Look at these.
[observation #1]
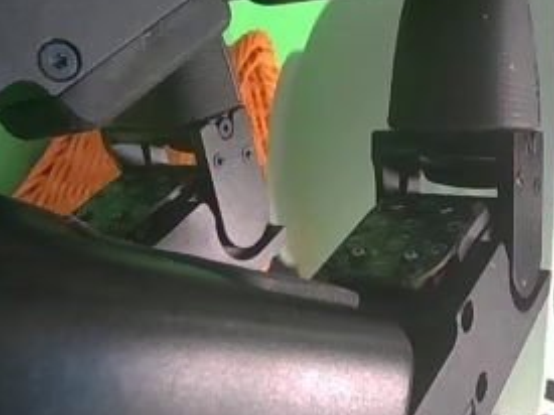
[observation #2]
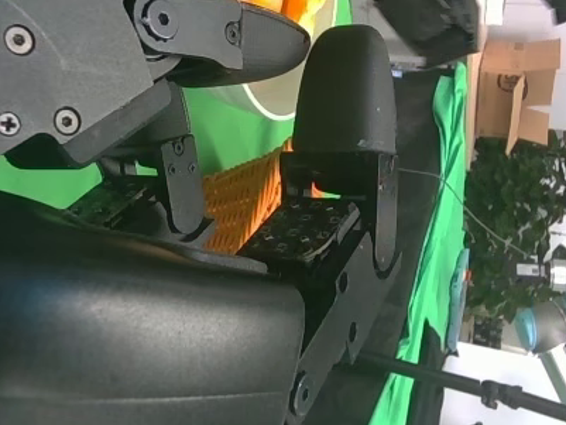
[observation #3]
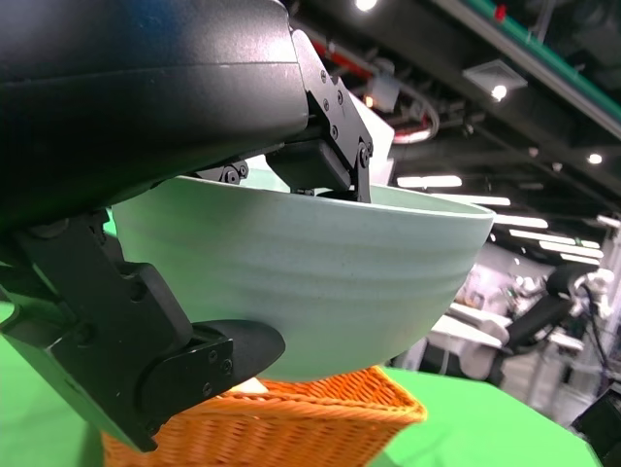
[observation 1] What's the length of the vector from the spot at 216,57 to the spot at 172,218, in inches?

1.4

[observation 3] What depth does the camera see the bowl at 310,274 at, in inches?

4.0

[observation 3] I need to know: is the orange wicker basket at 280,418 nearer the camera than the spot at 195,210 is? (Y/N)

N.

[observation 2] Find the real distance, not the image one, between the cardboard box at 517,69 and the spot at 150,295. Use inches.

98.4

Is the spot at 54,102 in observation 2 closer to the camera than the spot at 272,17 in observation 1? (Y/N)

Y.

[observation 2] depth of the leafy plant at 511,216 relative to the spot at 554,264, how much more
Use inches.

125.0

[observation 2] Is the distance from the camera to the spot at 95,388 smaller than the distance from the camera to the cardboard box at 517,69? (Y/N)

Y.

